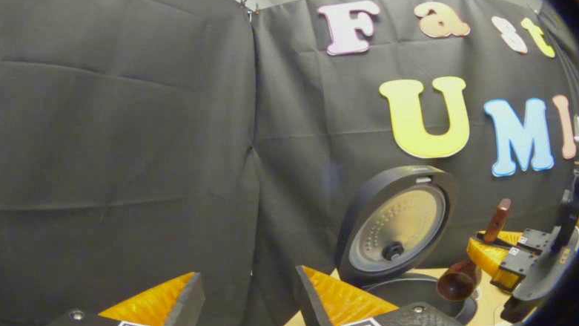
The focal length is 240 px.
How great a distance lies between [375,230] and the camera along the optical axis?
1.282 feet

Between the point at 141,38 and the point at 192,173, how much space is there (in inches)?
22.78

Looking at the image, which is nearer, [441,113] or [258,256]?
[441,113]

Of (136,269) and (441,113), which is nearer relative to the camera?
(136,269)

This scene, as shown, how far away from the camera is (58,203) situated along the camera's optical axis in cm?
36.3

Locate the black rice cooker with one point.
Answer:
(419,291)

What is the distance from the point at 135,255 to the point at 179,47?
84.4cm

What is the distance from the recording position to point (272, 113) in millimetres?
1073

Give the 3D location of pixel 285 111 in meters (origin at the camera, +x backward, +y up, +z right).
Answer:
(-1.057, 0.268, -0.016)

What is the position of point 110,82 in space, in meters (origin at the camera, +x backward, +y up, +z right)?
(-0.498, 0.263, -0.505)

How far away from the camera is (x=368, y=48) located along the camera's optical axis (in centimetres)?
94.0

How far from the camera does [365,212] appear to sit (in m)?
0.339

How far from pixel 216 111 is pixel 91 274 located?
80.1 centimetres

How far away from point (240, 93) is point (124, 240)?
0.836 m

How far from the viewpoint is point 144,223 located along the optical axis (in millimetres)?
588

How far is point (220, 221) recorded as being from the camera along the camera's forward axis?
861 millimetres

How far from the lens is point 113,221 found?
1.642 ft

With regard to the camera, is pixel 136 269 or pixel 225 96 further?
pixel 225 96
